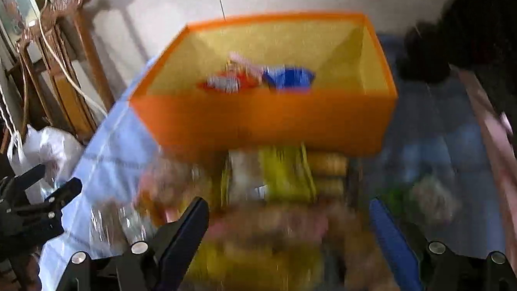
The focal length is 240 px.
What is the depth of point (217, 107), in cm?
25.8
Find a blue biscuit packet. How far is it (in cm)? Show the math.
Location: (285, 77)
Edges: (262, 77), (314, 77)
Size in the image = 314 - 262 = 52 px
Physical size ~ 8.6 cm
Distance from the camera = focal length * physical size / size in the image = 240 * 8.6 / 52 = 39.7 cm
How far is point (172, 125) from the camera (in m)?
0.293
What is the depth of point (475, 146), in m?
0.295
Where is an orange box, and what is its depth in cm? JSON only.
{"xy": [345, 112], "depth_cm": 24.7}
